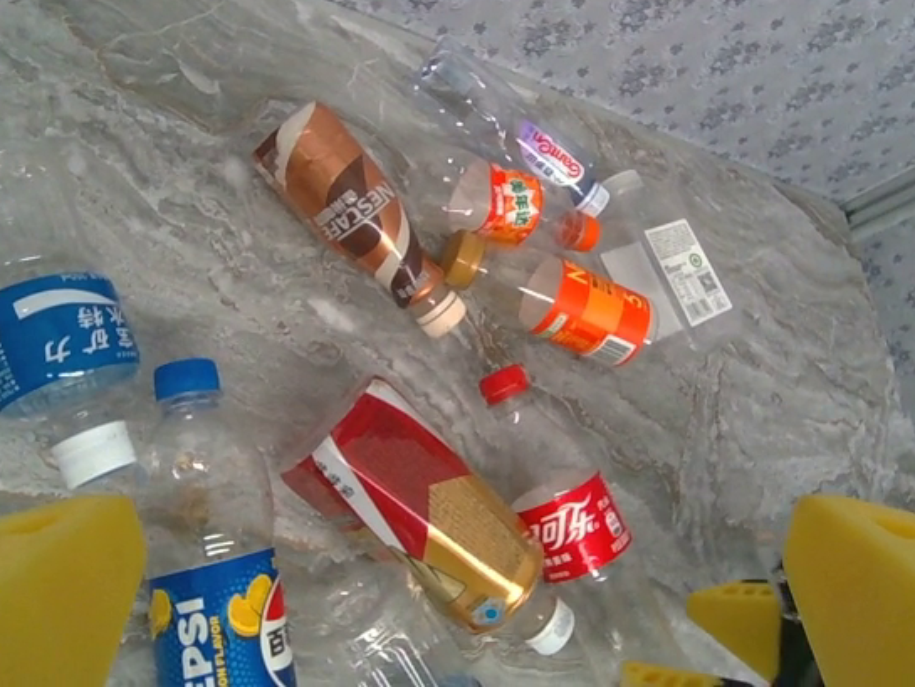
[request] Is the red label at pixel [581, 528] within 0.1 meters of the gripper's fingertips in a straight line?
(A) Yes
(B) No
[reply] (B) No
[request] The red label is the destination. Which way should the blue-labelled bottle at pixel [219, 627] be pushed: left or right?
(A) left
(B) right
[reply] (B) right
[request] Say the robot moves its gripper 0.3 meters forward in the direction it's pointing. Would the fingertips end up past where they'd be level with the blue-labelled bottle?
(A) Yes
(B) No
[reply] (A) Yes
